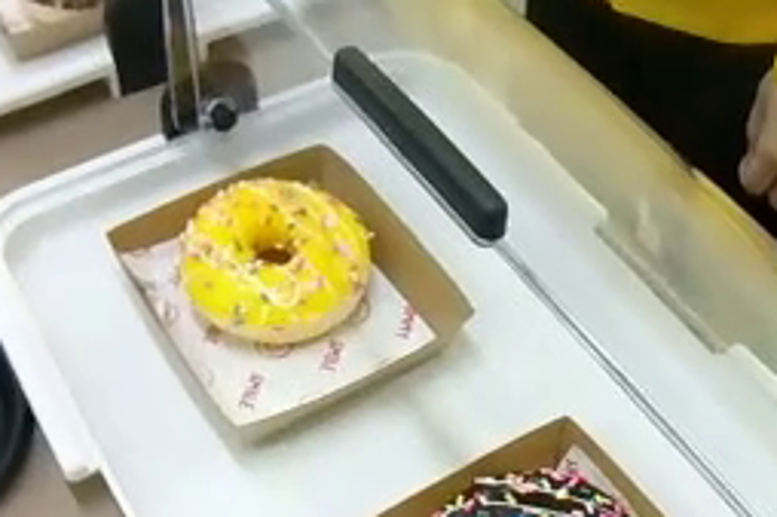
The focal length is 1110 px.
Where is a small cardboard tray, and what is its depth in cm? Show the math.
Pixel: (261, 390)
Edge pixels: (170, 343), (405, 226)
Apparent size = sqrt((405 - 170)**2 + (343 - 226)**2) = 263 px
Physical size ~ 13.2 cm
Distance = focal length * physical size / apparent size = 1110 * 13.2 / 263 = 55.7 cm
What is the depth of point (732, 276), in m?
0.39
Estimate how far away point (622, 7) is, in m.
0.78
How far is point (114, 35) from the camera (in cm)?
64.4
